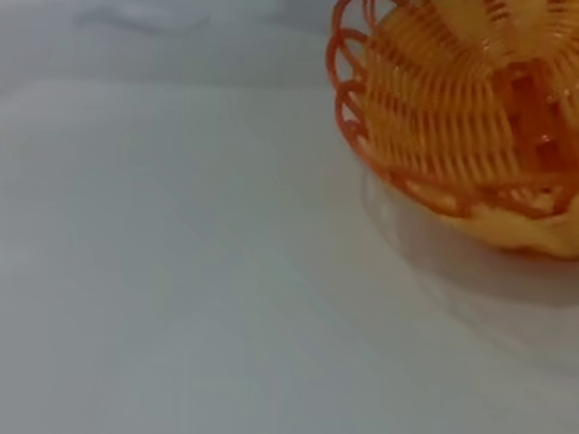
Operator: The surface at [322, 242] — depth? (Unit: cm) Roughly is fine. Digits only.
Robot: 35
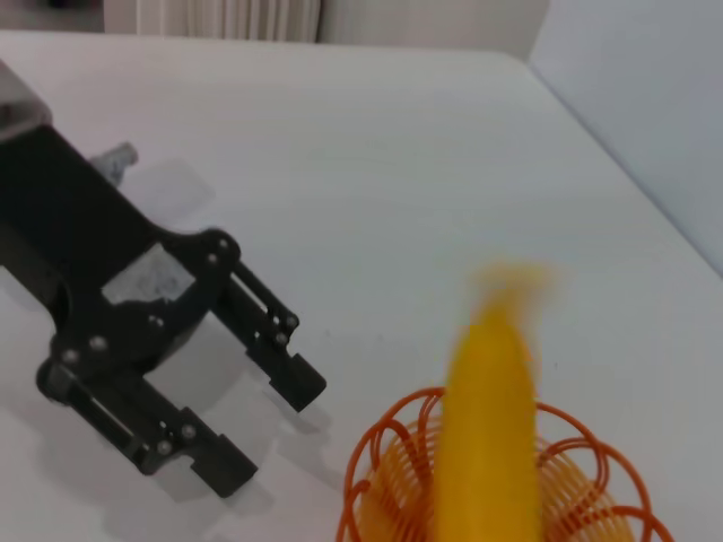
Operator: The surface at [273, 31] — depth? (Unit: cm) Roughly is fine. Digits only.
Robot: 122
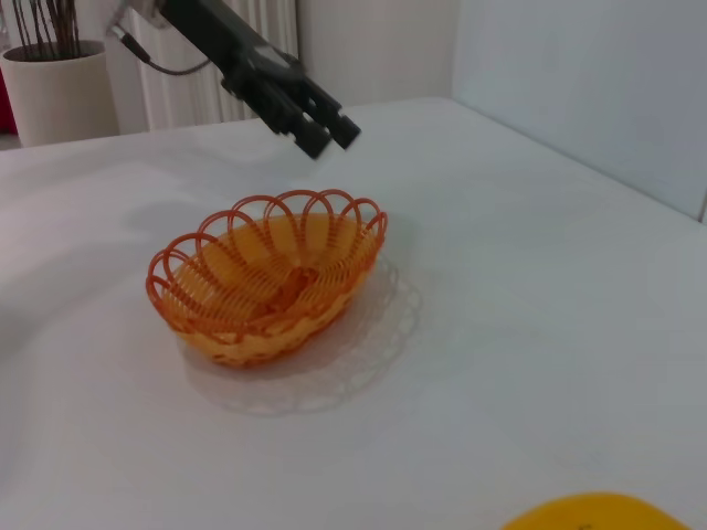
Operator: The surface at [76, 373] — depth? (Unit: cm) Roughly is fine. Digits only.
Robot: 37
